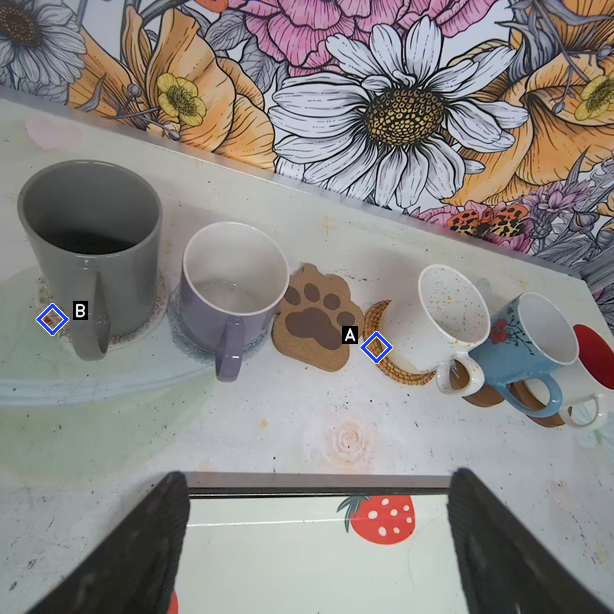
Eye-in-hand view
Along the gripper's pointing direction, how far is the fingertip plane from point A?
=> about 28.0 cm
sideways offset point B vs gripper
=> left: 22.2 cm
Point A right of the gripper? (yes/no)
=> yes
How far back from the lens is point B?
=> about 29.0 cm
